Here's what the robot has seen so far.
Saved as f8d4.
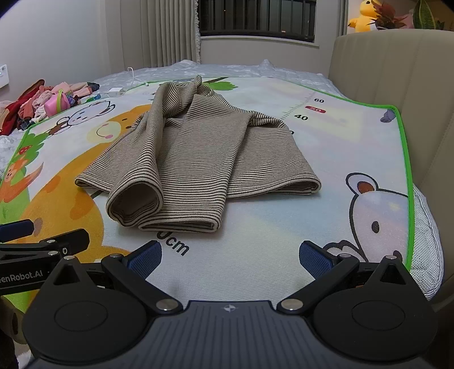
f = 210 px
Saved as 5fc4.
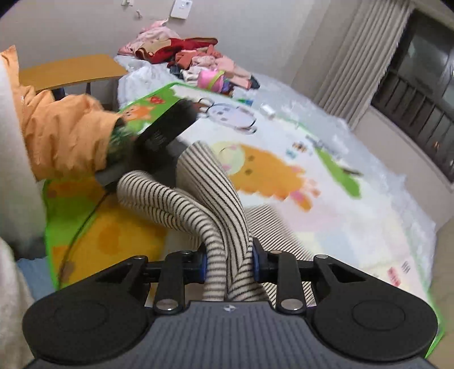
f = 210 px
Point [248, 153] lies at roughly 21.2 inches from the camera.
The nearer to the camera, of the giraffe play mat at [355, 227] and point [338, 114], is the giraffe play mat at [355, 227].
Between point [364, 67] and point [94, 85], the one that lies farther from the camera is point [364, 67].
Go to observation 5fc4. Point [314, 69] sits 77.0 inches from the camera.
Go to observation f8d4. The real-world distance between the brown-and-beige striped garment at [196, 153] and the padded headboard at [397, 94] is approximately 19.7 inches.
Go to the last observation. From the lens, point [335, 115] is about 81.0 inches away.
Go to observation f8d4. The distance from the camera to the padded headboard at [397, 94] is 13.8 inches.
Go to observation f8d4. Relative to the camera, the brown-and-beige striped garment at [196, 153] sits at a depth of 11.2 inches.
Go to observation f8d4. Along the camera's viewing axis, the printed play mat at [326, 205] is 9.2 inches out.
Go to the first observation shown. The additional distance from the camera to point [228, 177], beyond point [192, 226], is 1.7 inches.
